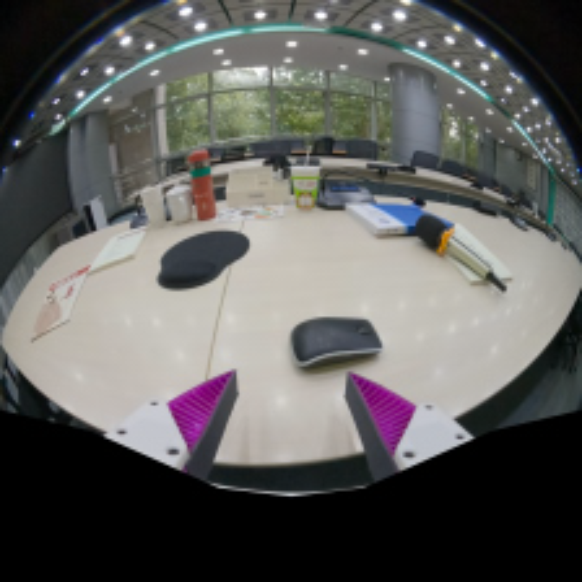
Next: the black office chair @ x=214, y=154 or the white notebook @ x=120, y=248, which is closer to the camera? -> The white notebook.
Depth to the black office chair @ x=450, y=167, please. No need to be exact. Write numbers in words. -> Two hundred eighty-seven centimetres.
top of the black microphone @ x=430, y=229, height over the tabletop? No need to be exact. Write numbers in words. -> Six centimetres.
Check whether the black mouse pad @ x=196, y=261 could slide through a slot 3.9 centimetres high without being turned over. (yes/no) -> Yes.
